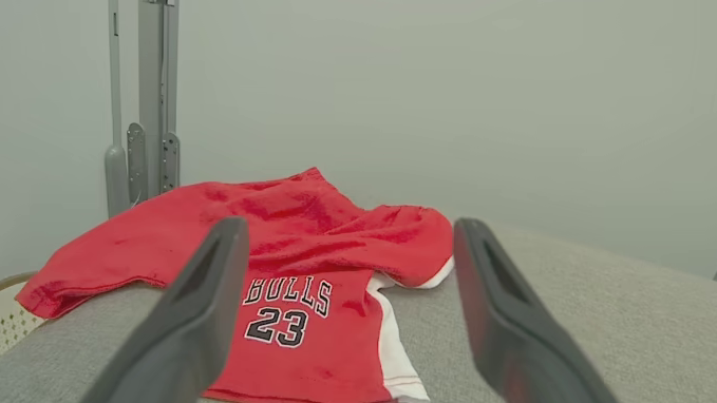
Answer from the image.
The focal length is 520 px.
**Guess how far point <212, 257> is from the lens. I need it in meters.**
0.091 meters.

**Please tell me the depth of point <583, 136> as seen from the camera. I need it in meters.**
0.796 meters.

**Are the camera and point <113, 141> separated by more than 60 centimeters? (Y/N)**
Y.

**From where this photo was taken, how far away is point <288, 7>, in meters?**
0.842 meters.

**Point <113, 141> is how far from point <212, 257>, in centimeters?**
87.2 centimeters.

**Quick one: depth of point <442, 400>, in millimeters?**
311 millimeters.

